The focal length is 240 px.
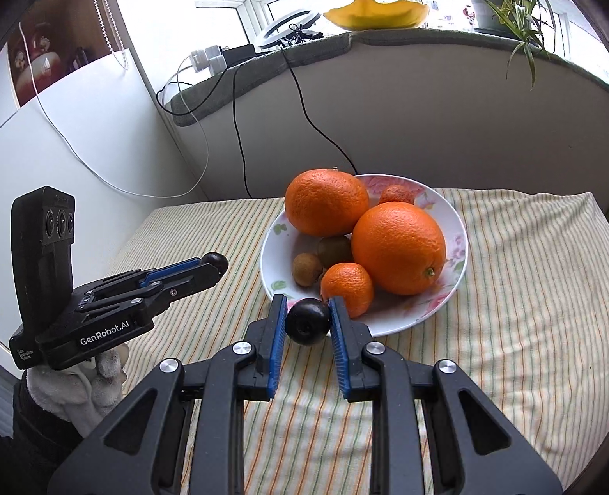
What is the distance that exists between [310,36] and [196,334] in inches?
23.89

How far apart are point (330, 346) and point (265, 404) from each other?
2.64 inches

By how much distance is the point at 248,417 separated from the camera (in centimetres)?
14.3

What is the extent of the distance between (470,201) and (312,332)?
0.730ft

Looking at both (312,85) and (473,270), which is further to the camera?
(312,85)

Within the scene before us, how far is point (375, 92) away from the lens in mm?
317

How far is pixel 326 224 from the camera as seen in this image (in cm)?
18.4

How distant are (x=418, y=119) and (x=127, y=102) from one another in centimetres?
59.5

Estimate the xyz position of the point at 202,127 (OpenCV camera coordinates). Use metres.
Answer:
(-0.225, -0.263, 0.446)

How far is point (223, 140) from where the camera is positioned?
46.4 centimetres

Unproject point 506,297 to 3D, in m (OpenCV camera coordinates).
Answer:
(0.165, 0.042, 0.142)

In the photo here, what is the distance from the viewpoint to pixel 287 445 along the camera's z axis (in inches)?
4.81

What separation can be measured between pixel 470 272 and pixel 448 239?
0.037 metres

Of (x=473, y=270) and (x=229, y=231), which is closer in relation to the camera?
(x=473, y=270)

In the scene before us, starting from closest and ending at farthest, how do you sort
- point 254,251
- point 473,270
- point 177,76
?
1. point 473,270
2. point 254,251
3. point 177,76

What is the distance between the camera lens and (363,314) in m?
0.160

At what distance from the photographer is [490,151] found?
0.314m

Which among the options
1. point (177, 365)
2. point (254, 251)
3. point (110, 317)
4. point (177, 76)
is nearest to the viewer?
point (177, 365)

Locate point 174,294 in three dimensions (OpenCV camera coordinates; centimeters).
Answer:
(-8.5, 3.1, 13.9)

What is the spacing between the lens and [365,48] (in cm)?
26.2

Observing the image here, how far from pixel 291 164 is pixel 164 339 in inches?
15.52

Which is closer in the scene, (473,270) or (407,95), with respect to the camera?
(473,270)

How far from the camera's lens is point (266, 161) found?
48.2 cm
